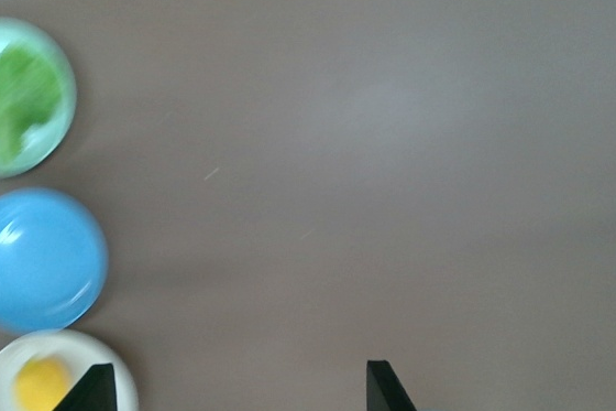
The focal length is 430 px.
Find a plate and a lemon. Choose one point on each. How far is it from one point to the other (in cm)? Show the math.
Plate: at (33, 256), depth ≈ 59.1 cm
Lemon: at (43, 380), depth ≈ 57.0 cm
Difference in the image plane ≈ 16.8 cm
Depth difference = 59.1 - 57.0 = 2.1 cm
Total distance = √(difference in the image plane² + depth difference²) = √(16.8² + 2.1²) = 16.9 cm
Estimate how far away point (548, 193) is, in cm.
59.1
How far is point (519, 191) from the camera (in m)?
0.591
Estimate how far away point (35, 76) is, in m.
0.559
